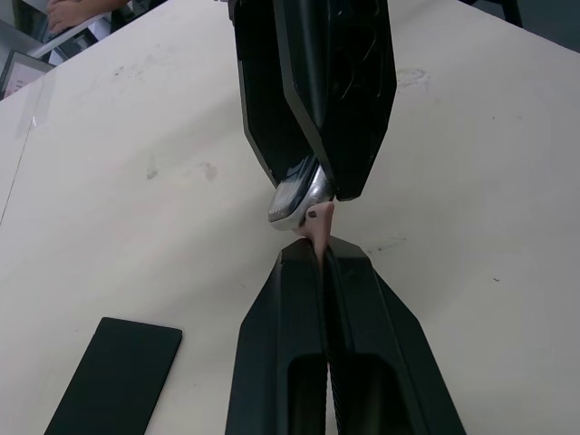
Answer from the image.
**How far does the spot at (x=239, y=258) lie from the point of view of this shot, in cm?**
roughly 18.5 cm

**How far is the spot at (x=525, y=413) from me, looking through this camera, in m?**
roughly 0.108 m

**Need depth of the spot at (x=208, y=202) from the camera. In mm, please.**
roughly 220 mm

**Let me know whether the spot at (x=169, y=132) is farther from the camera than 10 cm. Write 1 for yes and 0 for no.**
1

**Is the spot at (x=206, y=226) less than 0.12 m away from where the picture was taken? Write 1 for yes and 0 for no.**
0

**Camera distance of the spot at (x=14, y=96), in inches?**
roughly 20.8 in

